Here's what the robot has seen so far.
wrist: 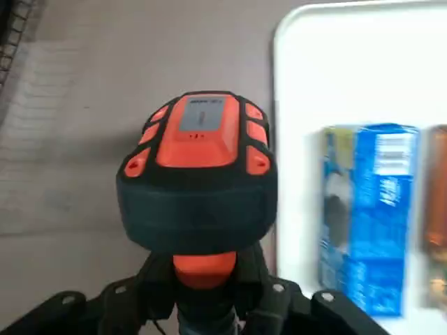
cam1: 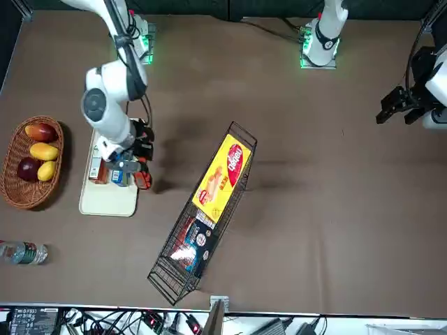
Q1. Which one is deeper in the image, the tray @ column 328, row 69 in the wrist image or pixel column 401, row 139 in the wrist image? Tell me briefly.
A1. The tray @ column 328, row 69 in the wrist image sits farther back.

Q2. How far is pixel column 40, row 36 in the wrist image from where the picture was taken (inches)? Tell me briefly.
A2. Its depth is about 10.5 inches.

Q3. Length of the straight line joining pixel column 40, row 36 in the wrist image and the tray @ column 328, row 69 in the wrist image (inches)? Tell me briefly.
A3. approx 11.2 inches

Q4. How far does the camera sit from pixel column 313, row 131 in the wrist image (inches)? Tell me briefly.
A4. Looks like 10.7 inches.

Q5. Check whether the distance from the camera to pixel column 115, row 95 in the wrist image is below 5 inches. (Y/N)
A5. N

